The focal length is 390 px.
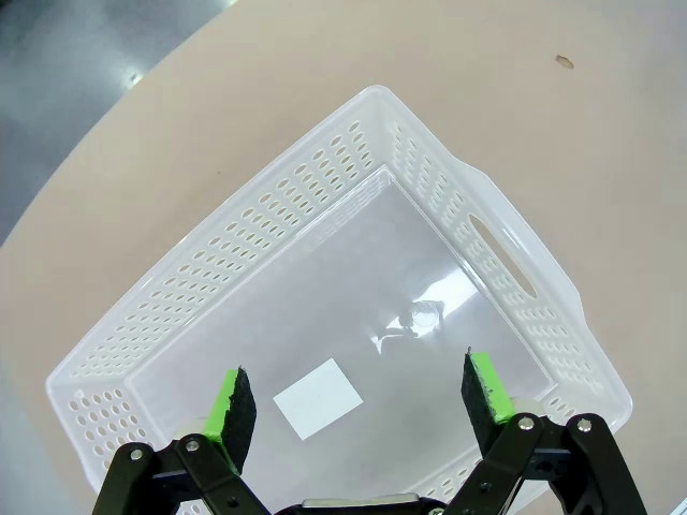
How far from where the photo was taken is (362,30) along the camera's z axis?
26.6cm

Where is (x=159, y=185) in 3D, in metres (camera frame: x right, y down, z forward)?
(-0.145, -0.062, 0.281)

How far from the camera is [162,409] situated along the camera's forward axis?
26.3 centimetres

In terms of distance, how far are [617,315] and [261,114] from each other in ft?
0.959

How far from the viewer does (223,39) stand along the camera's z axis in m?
0.286

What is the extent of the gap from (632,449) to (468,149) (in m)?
0.249

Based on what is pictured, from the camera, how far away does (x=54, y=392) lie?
0.657 ft

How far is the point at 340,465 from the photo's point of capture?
238 millimetres

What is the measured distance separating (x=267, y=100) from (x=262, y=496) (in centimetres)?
29.4

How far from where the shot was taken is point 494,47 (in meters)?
0.247

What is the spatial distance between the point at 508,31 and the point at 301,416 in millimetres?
324

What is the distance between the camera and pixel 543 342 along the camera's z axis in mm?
211

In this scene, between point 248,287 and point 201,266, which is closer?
point 201,266

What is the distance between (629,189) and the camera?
8.72 inches

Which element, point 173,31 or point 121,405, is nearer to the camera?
point 121,405

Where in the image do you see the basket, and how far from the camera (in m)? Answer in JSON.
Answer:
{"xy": [321, 160], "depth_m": 0.208}

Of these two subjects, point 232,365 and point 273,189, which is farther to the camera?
point 232,365

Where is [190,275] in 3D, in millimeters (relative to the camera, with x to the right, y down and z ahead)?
(-92, 7, 222)
